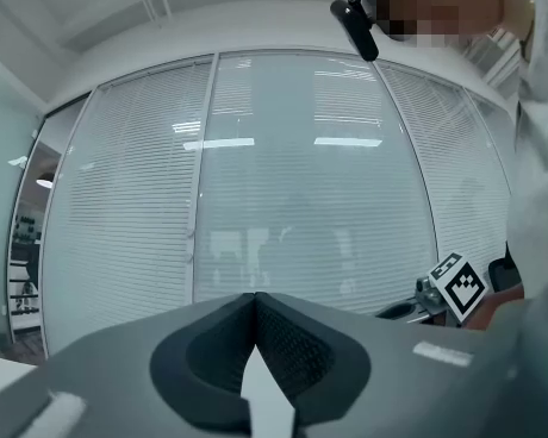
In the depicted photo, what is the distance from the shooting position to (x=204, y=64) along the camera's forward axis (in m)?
0.935

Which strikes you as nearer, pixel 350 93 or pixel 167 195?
pixel 167 195

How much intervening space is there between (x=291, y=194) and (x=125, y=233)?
2.580 ft

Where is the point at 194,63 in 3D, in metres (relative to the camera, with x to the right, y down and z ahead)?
(-0.554, -1.114, 0.942)

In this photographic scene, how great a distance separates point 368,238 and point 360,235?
0.041m

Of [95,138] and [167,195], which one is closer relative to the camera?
[167,195]

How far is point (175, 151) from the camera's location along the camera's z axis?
0.776 m

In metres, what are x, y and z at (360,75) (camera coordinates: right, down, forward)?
(0.597, -0.937, 0.929)

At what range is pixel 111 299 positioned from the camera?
62.1 cm

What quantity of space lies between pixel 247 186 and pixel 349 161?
487mm

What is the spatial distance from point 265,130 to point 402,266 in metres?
0.879

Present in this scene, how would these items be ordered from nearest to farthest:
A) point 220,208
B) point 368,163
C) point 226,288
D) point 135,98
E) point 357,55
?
1. point 226,288
2. point 220,208
3. point 368,163
4. point 135,98
5. point 357,55

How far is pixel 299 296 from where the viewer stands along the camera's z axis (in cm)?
66.0

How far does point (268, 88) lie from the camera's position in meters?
0.865

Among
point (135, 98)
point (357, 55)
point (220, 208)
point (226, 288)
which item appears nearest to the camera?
point (226, 288)

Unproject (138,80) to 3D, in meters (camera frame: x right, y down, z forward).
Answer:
(-1.021, -1.051, 0.914)

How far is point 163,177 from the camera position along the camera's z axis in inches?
29.37

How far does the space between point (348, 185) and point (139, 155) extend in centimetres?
105.9

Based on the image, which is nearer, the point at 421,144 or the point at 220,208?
the point at 220,208

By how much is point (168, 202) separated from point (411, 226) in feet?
3.641

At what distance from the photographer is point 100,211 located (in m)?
0.702

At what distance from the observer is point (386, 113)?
0.863 meters

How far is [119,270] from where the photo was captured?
0.651m
